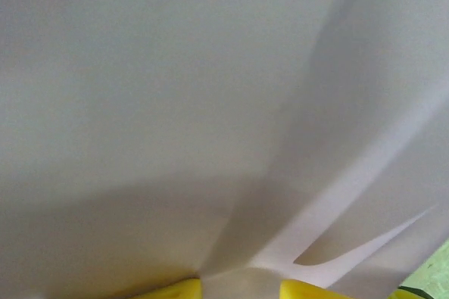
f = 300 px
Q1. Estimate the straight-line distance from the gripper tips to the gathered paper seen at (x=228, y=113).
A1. 5.6 cm.

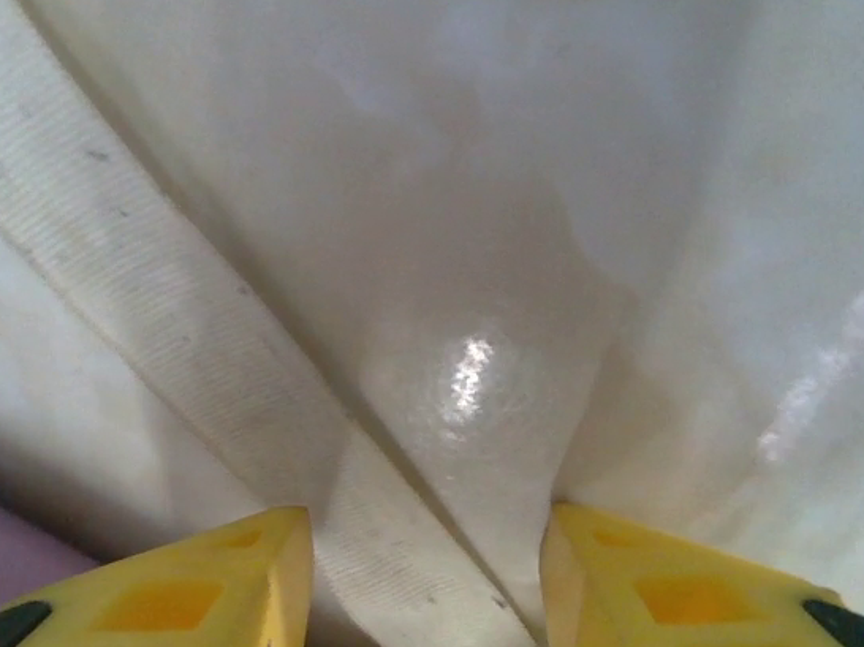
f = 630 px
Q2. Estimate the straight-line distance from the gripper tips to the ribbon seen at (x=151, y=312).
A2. 5.1 cm.

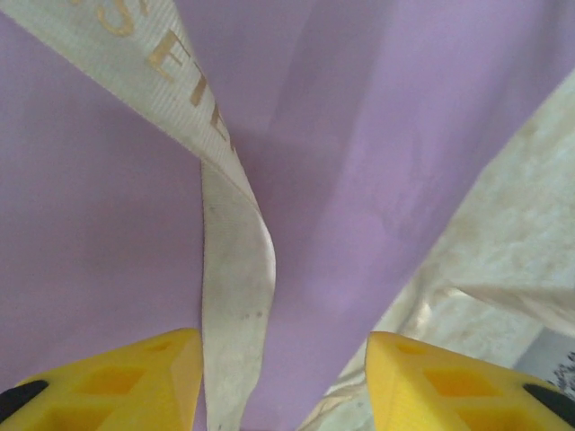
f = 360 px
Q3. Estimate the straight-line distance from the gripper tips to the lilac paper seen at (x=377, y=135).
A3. 10.1 cm.

